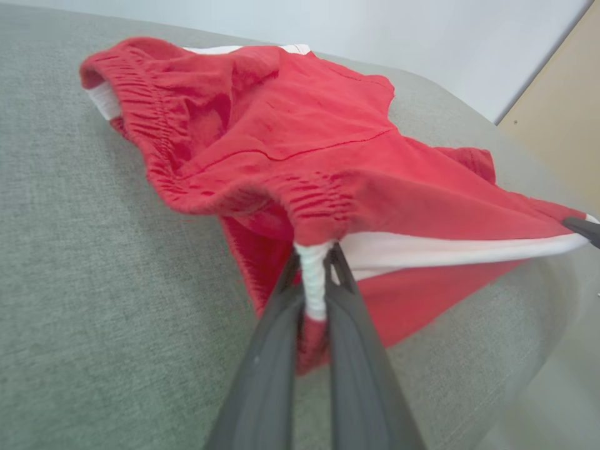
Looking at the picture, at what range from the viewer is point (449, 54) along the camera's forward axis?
2.788 ft

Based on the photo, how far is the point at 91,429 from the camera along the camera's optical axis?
0.313 feet

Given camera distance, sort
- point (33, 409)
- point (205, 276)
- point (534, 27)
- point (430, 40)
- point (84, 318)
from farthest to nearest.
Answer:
1. point (534, 27)
2. point (430, 40)
3. point (205, 276)
4. point (84, 318)
5. point (33, 409)

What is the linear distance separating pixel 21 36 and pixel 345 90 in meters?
0.28

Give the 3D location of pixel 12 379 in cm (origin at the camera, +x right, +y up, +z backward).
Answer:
(-9.5, -5.1, -9.5)

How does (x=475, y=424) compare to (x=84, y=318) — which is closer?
(x=84, y=318)

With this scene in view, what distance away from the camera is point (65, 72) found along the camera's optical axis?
19.5 cm

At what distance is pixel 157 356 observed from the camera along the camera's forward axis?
115 millimetres

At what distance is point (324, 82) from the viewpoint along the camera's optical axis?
0.32 meters

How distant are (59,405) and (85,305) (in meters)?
0.04

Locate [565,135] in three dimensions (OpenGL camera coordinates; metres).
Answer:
(0.985, 0.335, -1.065)

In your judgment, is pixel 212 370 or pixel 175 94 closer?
pixel 212 370

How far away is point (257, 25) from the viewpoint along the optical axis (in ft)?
1.86

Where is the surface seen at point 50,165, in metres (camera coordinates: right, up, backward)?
(-0.120, 0.029, -0.146)

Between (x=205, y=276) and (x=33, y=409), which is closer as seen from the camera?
(x=33, y=409)

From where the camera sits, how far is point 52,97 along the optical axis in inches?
6.91

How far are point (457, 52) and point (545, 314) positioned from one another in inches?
34.96

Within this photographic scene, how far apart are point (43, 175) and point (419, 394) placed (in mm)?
213

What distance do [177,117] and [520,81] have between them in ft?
4.66

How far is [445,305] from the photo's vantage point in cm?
18.5

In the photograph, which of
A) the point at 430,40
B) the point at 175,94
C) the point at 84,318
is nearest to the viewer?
the point at 84,318

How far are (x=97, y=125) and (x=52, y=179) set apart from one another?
0.05 metres

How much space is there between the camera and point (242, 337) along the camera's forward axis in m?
0.13
